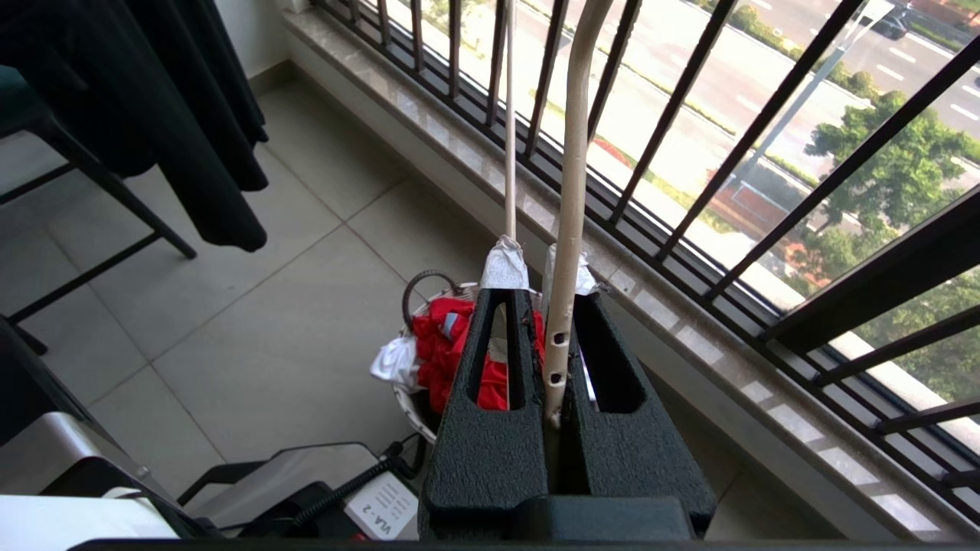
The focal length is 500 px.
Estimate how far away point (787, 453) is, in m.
0.997
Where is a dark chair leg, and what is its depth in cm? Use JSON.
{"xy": [42, 131], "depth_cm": 94.3}
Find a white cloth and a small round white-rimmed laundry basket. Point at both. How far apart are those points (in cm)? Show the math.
White cloth: pixel (393, 366), depth ≈ 88.9 cm
Small round white-rimmed laundry basket: pixel (464, 291), depth ≈ 98.7 cm
Difference across the image ≈ 17.7 cm
Depth difference = 98.7 - 88.9 = 9.8 cm
Straight-line distance = √(difference across the image² + depth difference²) = √(17.7² + 9.8²) = 20.2 cm
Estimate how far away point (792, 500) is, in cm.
110.6
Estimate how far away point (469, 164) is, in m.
1.189
